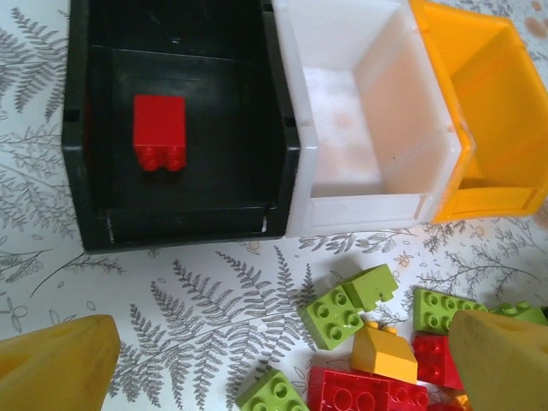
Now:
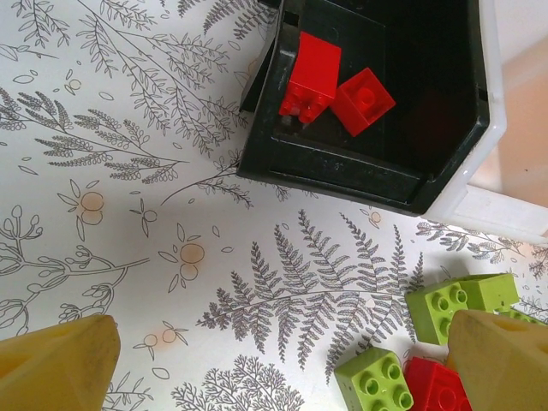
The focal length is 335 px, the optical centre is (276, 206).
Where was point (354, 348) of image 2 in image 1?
[252, 374]
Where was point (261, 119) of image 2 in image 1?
[79, 206]
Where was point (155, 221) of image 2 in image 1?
[26, 315]
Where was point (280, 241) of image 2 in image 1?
[158, 296]
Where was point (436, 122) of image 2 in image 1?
[269, 151]
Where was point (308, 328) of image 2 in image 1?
[202, 369]
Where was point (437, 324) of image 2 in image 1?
[324, 331]
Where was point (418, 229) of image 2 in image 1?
[301, 243]
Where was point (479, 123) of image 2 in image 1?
[291, 149]
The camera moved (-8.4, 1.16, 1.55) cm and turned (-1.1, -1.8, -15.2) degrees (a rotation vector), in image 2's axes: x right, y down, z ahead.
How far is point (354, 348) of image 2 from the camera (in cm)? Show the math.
Same point in image 1: (252, 374)
Lens distortion: small
Without the rotation = (252, 374) rotated by (1.1, 1.8, 15.2) degrees = (221, 355)
Parallax in x = 221 - 354 = -133 px
Pixels from centre = 221 - 276 = -55 px
Depth = (focal length * move right - pixels from centre * move ahead) / parallax = (335 * (-8.4) - (-55) * 1.55) / (-133) = (-2814 - (-85.25)) / (-133) = -2728.75 / (-133) = 20.5 cm
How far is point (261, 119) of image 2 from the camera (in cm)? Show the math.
Same point in image 1: (79, 206)
Lens distortion: small
Without the rotation = (79, 206) rotated by (1.1, 1.8, 15.2) degrees = (100, 150)
Parallax in x = 100 - 261 = -161 px
Pixels from centre = 100 - 276 = -176 px
Depth = (focal length * move right - pixels from centre * move ahead) / parallax = (335 * (-8.4) - (-176) * 1.55) / (-161) = (-2814 - (-272.8)) / (-161) = -2541.2 / (-161) = 15.8 cm
